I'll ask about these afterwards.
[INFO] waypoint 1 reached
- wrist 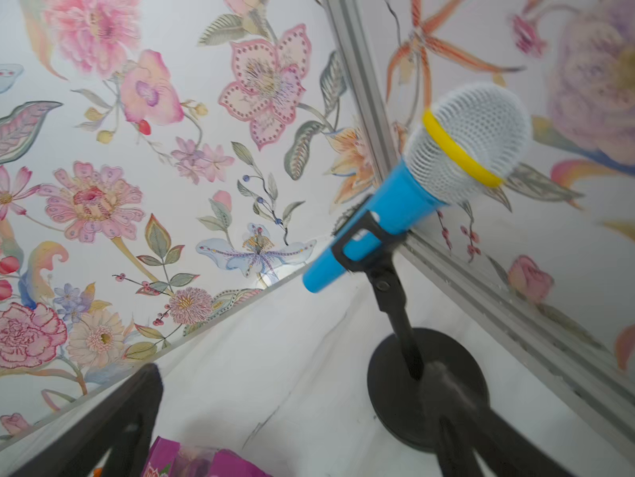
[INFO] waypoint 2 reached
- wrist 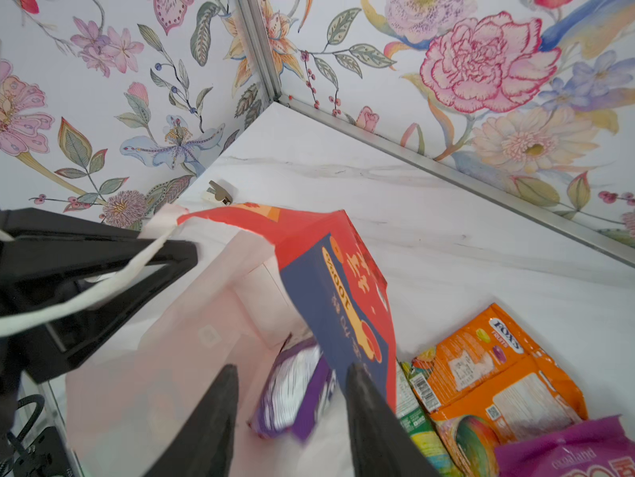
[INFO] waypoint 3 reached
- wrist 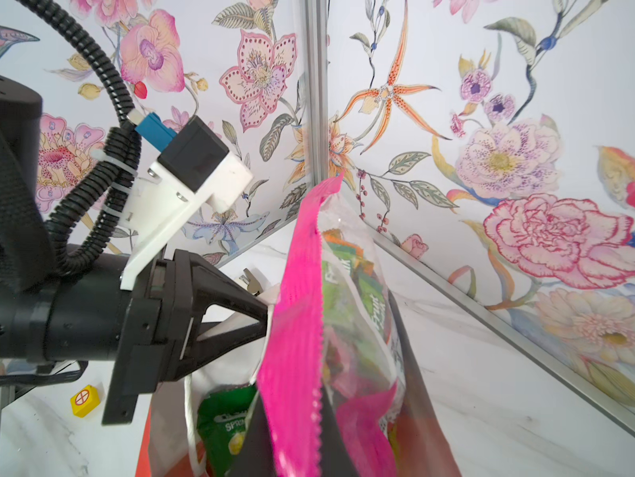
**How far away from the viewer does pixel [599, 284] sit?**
15.2 in

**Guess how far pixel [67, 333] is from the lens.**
4.5 in

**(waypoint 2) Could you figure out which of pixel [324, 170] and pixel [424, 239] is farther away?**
Pixel [324, 170]

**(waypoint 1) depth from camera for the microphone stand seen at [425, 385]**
4.0 in

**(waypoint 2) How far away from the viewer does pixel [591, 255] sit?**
16.4 in

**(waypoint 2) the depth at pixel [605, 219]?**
17.2 in

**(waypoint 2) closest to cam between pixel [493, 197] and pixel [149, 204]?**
Pixel [493, 197]

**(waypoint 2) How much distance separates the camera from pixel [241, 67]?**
23.1 in

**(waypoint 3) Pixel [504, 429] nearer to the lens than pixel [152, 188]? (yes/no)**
No

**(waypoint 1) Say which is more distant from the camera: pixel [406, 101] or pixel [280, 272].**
Pixel [280, 272]

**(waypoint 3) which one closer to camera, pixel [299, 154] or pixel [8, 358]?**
Pixel [8, 358]

